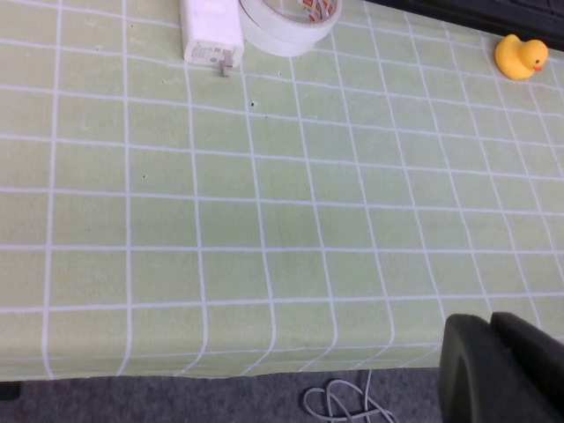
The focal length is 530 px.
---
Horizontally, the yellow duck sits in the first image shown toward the right.
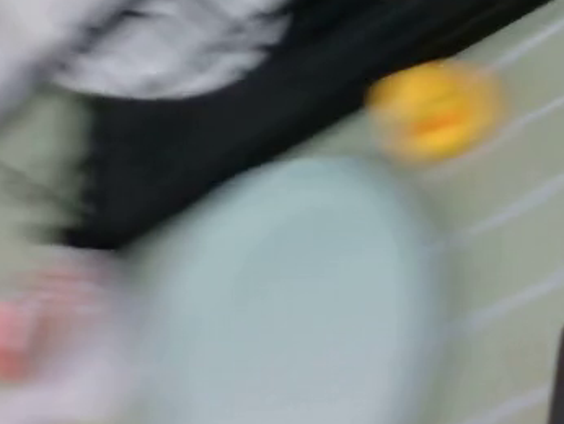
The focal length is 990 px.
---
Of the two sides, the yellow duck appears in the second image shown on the right.
